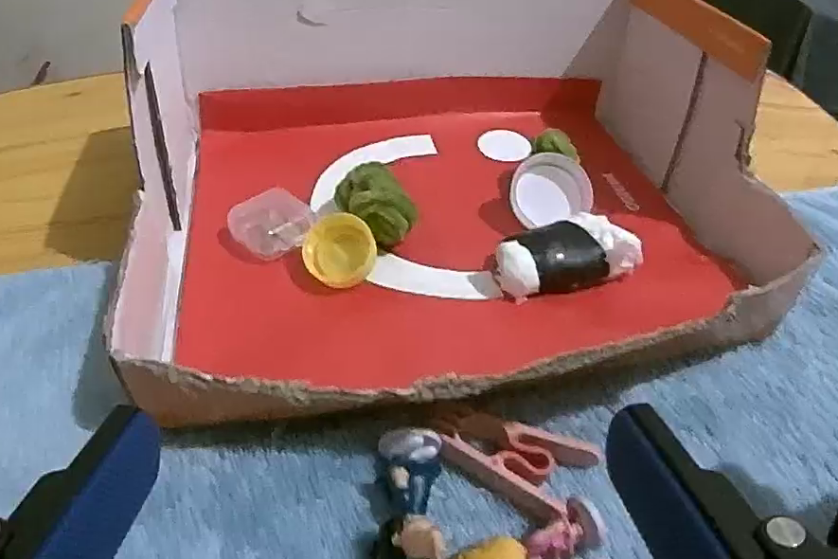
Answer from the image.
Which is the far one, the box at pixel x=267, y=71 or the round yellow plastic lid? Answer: The box.
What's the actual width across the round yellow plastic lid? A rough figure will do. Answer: About 31 mm.
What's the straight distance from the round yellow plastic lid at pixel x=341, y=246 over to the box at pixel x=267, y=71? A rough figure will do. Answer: About 135 mm.
